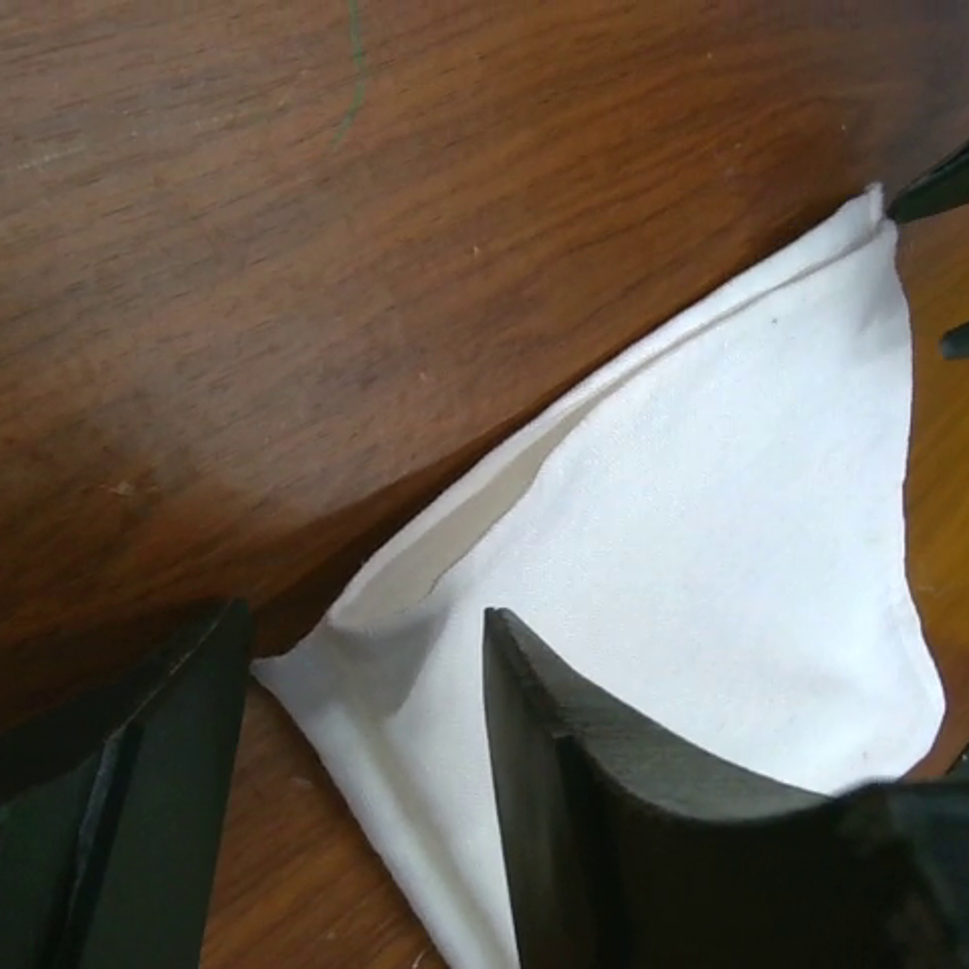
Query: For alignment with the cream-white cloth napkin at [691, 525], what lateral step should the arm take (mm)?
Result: right: 93mm
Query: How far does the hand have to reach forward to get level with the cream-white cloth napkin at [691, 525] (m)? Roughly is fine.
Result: 0.07m
